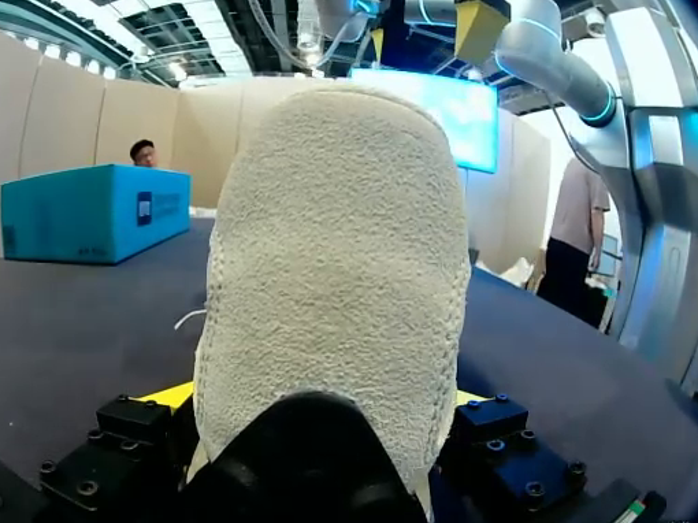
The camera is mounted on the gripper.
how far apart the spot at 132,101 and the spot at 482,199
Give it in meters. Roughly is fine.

Approximately 3.1 m.

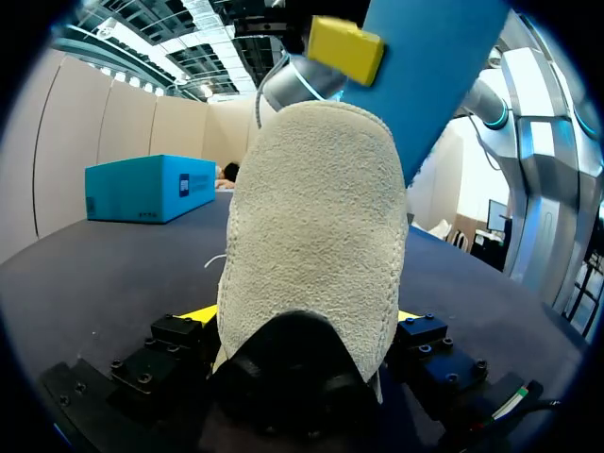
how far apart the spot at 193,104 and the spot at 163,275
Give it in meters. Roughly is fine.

Approximately 2.8 m.

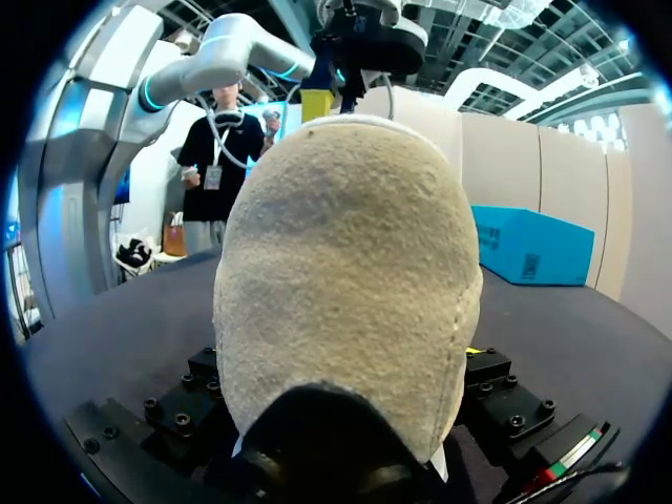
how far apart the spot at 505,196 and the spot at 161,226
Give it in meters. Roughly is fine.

Approximately 3.6 m.

